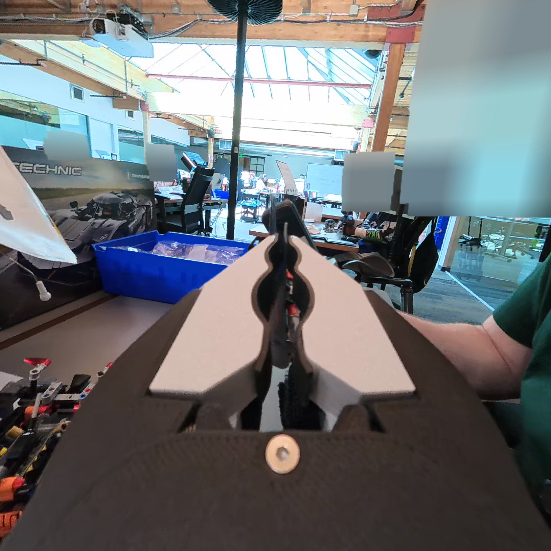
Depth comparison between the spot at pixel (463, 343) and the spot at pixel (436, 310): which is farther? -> The spot at pixel (436, 310)
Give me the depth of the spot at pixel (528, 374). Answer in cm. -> Around 30.3 centimeters
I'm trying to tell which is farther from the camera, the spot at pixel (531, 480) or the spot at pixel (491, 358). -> The spot at pixel (491, 358)
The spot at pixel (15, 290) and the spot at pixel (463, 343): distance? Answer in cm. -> Around 66.3 centimeters
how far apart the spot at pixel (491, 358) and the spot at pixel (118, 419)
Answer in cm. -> Around 45.6 centimeters
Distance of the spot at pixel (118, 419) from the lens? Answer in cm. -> Around 6.1 centimeters
